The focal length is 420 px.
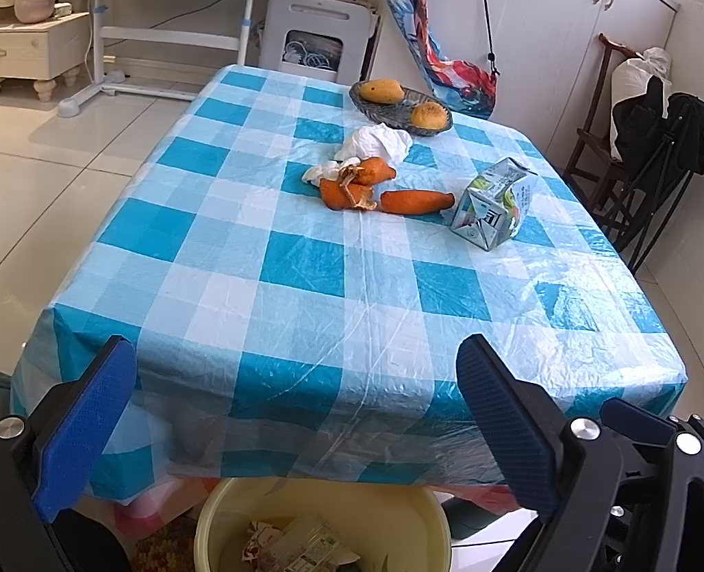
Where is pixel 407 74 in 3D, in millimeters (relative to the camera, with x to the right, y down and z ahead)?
(208, -707, 1302)

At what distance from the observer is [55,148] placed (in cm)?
99.8

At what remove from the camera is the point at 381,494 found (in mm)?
415

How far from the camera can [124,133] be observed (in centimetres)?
114.2

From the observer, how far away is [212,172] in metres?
0.335

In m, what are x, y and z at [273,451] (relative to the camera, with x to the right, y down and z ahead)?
(-0.050, 0.116, 0.274)

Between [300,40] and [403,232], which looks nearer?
[403,232]

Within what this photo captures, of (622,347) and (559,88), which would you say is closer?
(622,347)

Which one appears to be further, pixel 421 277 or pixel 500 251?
pixel 500 251

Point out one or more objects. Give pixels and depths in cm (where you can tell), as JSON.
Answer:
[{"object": "checked tablecloth", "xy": [296, 272], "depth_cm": 27.4}, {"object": "yellow bin", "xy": [222, 545]}]

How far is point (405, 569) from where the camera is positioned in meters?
0.368

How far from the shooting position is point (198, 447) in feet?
0.884

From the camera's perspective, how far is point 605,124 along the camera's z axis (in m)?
1.396

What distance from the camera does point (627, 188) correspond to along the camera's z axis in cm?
116.6

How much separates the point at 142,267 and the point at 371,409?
16.0cm

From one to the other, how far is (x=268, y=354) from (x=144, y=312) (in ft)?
0.238

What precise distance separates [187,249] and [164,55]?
1.613 m

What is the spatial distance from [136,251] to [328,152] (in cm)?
23.6
